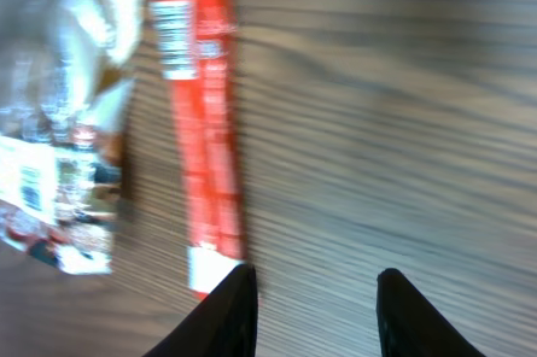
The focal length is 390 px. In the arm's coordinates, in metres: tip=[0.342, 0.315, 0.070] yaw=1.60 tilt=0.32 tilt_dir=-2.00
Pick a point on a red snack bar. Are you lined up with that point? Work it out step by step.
Red snack bar: at (192, 7)
Where the gripper would land: (372, 176)
Error right in the image: about -0.075 m
Error up in the image: about 0.067 m
Image right, in the arm's axes = (cos(yaw), sin(yaw)) = (cos(1.60), sin(1.60)) = (-0.029, 1.000)
Image up, in the arm's axes = (-sin(yaw), cos(yaw)) = (-1.000, -0.029)
Move = error right * image right + error up * image up = -0.075 * (-0.029, 1.000) + 0.067 * (-1.000, -0.029) = (-0.065, -0.077) m
Goal = tip + move = (0.342, 0.315) + (-0.065, -0.077) = (0.277, 0.238) m
Length of the move = sqrt((-0.065)^2 + (-0.077)^2) = 0.101 m
Lined up (within 0.02 m)? 0.101 >= 0.02, so no
